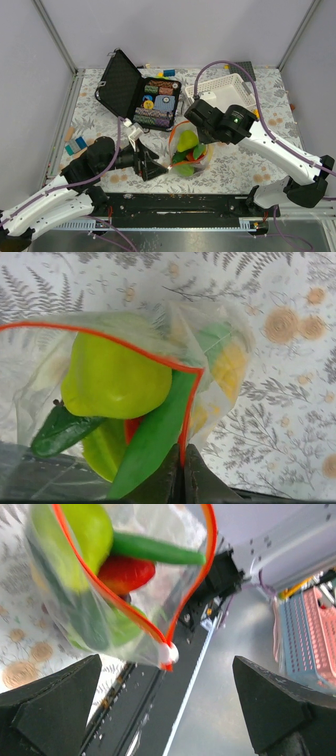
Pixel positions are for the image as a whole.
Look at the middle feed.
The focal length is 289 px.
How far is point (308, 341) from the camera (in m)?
0.376
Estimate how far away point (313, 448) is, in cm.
41.4
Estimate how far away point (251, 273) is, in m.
0.353
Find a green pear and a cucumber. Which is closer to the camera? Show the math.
Green pear: at (114, 382), depth: about 17.3 cm
Cucumber: at (61, 431), depth: about 21.9 cm
Comparison: 17.3 < 21.9
Answer: green pear
